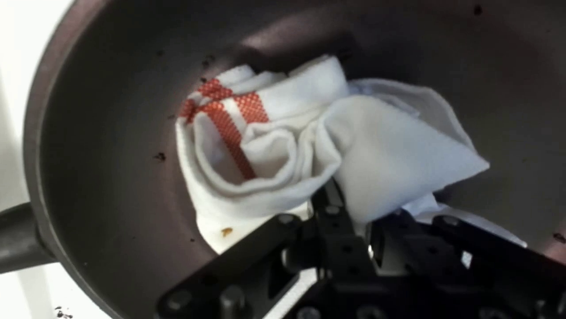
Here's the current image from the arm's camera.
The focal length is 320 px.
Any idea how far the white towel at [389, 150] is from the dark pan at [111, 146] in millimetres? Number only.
146
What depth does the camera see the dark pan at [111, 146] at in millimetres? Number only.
179
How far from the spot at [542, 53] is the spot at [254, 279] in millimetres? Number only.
153
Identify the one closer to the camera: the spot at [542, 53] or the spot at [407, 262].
spot at [407, 262]
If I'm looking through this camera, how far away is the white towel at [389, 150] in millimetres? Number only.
134
